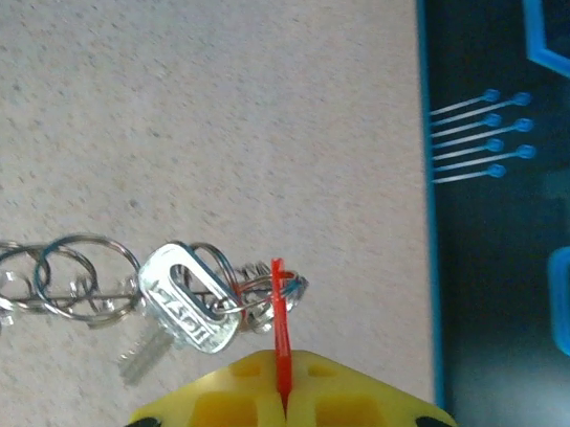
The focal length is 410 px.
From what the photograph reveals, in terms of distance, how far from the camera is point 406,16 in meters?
0.631

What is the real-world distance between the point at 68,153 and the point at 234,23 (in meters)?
0.218

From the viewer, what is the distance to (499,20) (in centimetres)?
59.1

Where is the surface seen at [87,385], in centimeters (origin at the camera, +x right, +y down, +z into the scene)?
(-14.6, 12.7, 29.6)

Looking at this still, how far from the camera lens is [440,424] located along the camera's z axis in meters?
0.060

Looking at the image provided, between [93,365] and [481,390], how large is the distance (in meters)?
0.502

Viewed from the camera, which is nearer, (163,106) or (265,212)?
(163,106)

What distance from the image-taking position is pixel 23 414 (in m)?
0.270

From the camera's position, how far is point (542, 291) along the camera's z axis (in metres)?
0.514

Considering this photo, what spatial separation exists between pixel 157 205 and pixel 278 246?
13.3cm

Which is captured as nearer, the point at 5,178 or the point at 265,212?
the point at 5,178

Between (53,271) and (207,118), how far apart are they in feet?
0.617

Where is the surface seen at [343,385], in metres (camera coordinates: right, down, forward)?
(0.010, 0.031, 0.072)

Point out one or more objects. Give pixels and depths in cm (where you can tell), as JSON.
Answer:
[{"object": "silver key", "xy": [187, 306]}, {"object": "bench", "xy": [205, 90], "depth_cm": 39.0}]

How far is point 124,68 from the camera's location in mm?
342

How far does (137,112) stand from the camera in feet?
1.133

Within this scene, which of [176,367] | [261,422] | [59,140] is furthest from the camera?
[176,367]

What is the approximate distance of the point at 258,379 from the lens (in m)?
0.076
